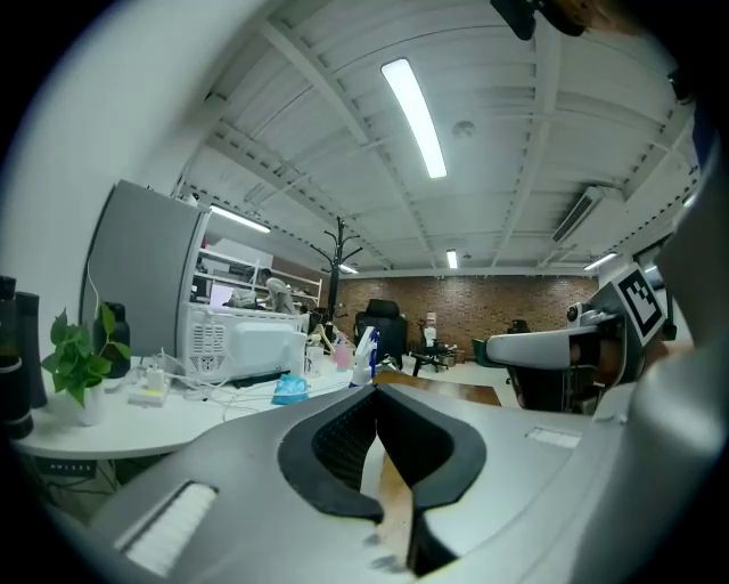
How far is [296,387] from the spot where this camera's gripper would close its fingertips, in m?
0.526

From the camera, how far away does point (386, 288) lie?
4827mm

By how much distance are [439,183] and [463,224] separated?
1090 millimetres

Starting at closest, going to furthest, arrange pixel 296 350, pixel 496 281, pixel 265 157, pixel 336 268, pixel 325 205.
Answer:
pixel 296 350, pixel 336 268, pixel 265 157, pixel 325 205, pixel 496 281

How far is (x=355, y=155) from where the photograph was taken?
5.386 feet

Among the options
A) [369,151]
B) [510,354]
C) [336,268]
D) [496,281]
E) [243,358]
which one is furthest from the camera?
[496,281]

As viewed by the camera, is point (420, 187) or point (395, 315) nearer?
point (395, 315)

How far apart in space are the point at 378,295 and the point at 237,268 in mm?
3613

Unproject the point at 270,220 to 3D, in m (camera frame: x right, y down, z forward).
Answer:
(-1.961, -1.512, 3.097)

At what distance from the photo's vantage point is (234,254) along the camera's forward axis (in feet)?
10.801

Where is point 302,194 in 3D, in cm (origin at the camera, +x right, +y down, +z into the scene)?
(-98.9, -154.2, 234.6)

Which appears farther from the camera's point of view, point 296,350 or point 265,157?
point 265,157

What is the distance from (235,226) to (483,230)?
4.817m

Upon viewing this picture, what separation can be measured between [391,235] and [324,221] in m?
1.375

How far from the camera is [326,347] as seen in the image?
3.365 feet

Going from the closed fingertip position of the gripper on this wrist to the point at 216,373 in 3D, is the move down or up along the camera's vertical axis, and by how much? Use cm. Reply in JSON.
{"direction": "down", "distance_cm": 19.1}

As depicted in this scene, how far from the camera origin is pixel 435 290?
4.312 metres

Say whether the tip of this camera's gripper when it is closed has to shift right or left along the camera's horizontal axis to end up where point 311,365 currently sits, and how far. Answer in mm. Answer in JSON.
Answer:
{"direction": "left", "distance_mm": 236}

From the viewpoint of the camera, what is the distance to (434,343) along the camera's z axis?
12.043ft

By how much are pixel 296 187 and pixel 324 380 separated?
103.34 inches

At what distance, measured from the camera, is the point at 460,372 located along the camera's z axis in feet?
10.156

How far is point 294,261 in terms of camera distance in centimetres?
412.9

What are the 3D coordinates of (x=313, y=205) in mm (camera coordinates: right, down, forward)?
(-865, -1450, 2567)

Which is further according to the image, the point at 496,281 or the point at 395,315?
the point at 496,281

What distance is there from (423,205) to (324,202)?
5.126 feet

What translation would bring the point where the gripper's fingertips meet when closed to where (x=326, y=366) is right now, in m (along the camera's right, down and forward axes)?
(-0.213, 0.309, 0.715)

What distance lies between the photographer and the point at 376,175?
1920 mm
